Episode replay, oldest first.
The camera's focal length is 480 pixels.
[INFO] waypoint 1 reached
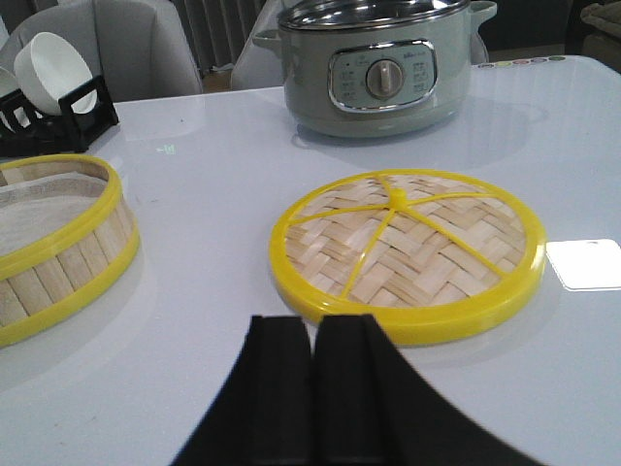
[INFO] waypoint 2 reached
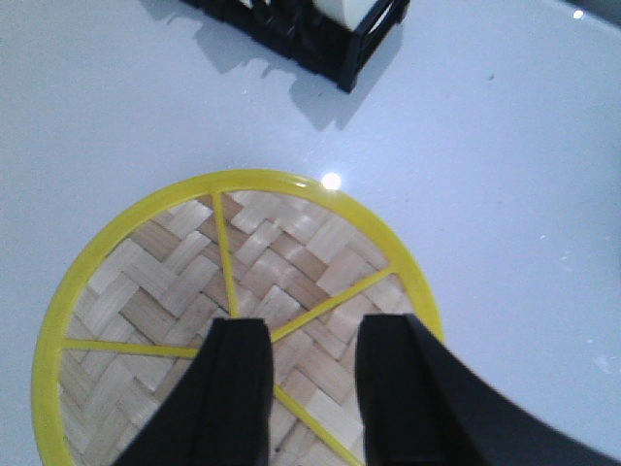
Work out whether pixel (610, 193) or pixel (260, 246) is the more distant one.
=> pixel (610, 193)
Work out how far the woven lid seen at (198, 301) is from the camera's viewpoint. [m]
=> 0.240 m
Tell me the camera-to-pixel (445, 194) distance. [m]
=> 0.442 m
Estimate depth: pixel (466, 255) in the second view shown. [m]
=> 0.422 m
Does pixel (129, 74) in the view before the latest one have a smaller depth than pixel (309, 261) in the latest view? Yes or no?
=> no
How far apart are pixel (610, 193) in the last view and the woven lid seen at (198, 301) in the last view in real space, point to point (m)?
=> 0.403 m
